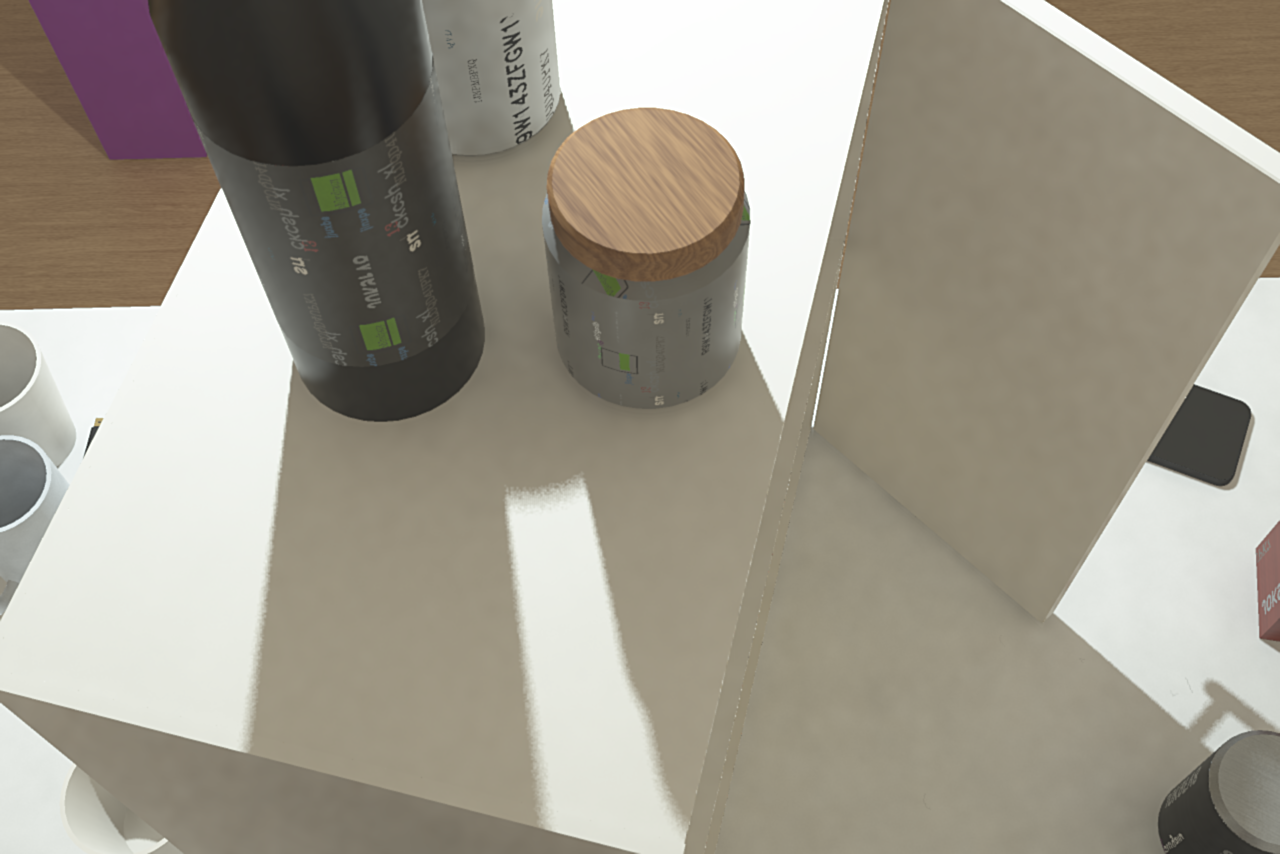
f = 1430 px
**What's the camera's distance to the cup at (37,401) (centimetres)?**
101.5 cm

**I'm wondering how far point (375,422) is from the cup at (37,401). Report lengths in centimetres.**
56.9 cm

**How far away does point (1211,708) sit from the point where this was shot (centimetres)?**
97.9 cm

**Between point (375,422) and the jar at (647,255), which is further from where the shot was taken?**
Point (375,422)

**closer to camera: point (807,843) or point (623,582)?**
Point (623,582)

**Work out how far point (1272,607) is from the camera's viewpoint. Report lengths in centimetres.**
98.6 cm

